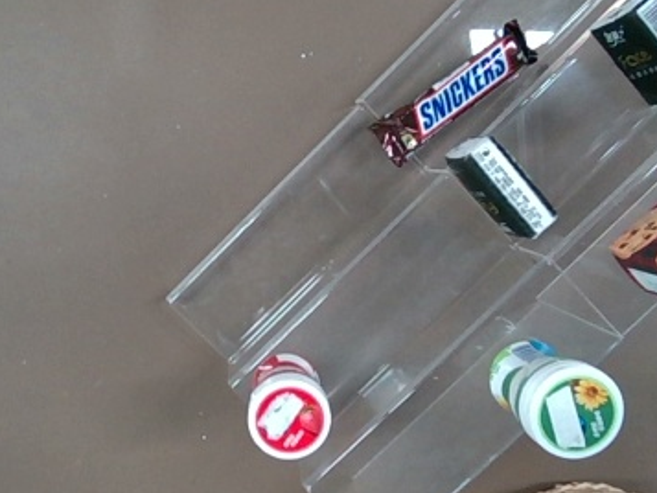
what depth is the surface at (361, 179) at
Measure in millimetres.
Roughly 612 mm from the viewpoint.
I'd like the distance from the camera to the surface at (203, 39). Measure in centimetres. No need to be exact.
Approximately 59 cm.
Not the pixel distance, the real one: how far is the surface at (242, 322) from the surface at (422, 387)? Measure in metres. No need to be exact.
It comes to 0.16 m.
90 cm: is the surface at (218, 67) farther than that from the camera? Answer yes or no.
no
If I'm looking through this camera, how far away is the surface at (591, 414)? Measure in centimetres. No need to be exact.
About 39 cm.
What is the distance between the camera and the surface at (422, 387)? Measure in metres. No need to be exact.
I'd say 0.60 m.
